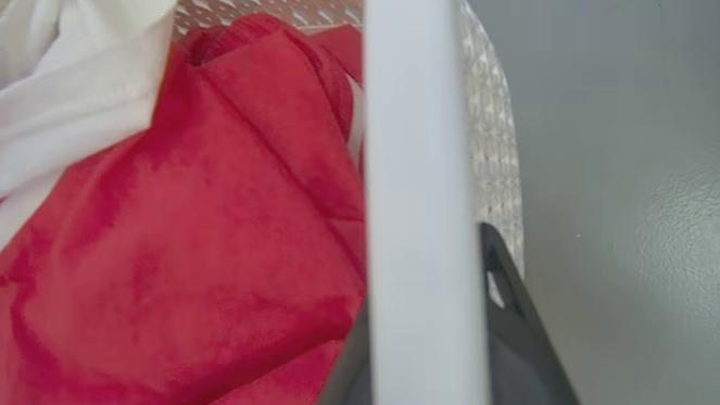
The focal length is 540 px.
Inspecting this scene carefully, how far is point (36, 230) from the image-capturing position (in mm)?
178

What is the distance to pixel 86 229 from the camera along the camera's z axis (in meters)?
0.168

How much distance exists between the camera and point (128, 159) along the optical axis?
169 millimetres

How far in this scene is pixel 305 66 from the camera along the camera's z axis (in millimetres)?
171

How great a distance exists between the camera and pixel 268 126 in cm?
16.7

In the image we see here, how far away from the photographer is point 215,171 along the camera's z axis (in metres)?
0.163

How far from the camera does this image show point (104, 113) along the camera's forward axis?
0.166m

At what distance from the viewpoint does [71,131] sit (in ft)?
0.553

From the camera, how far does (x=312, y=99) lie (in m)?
0.168
